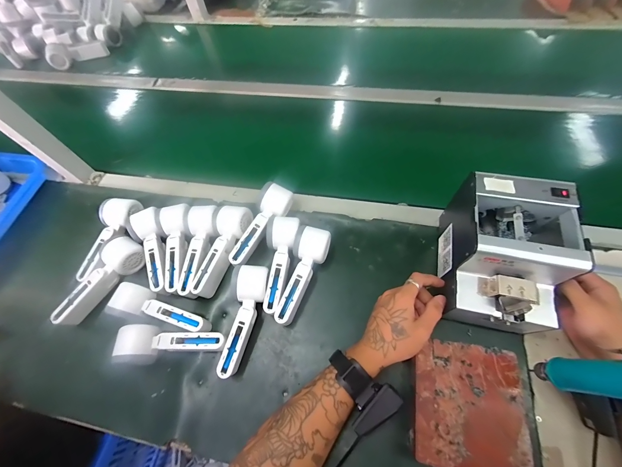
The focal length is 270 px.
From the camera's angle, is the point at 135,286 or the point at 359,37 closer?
the point at 135,286

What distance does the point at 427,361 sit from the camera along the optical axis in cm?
37.1

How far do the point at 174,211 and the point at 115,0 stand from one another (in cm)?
87.4

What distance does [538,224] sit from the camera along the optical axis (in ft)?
1.27

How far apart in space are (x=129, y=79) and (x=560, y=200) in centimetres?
106.1

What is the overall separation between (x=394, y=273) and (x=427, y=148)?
1.411 ft

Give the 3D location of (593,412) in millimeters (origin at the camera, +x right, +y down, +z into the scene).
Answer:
(349, 221, 338)

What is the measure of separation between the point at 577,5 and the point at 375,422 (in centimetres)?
119.8

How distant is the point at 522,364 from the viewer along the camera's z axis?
15.54 inches

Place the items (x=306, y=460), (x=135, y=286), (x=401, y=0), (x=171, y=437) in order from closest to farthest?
1. (x=306, y=460)
2. (x=171, y=437)
3. (x=135, y=286)
4. (x=401, y=0)

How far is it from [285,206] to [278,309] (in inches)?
7.16

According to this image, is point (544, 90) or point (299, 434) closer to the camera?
point (299, 434)

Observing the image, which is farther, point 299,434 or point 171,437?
point 171,437

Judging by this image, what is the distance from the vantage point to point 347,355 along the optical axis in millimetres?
376

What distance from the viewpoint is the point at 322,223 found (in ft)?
1.69

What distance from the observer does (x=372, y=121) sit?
756mm

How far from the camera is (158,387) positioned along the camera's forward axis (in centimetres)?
42.2

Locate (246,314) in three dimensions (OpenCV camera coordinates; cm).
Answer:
(-9.9, 12.4, 41.8)

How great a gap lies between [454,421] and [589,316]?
21.9 cm

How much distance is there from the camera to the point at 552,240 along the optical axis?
0.40 metres

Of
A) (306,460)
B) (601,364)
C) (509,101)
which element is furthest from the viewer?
(509,101)

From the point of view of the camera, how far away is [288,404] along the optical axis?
1.166 ft

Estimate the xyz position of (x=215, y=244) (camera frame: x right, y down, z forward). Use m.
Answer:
(-0.163, 0.018, 0.469)
